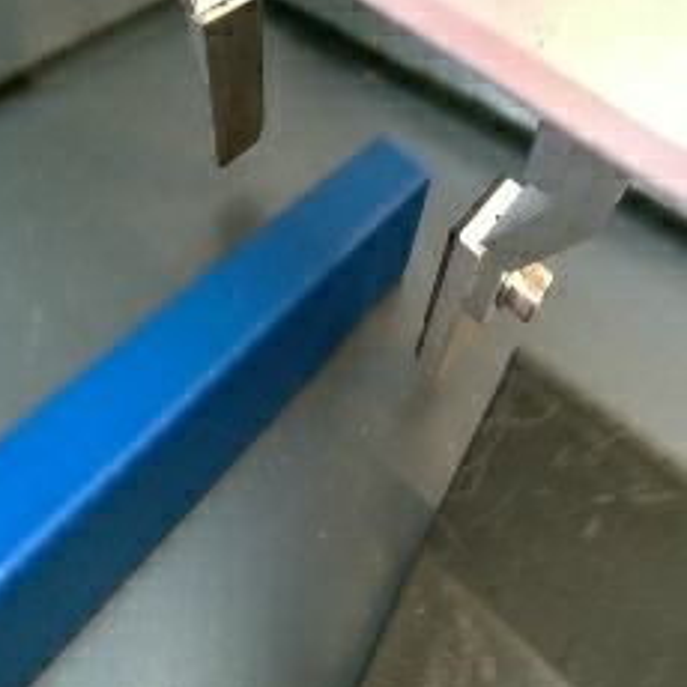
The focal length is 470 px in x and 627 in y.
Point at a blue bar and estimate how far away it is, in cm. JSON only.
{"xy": [22, 548], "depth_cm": 7.7}
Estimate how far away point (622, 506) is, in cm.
9.1
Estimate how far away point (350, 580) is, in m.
0.110
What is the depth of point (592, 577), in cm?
9.3
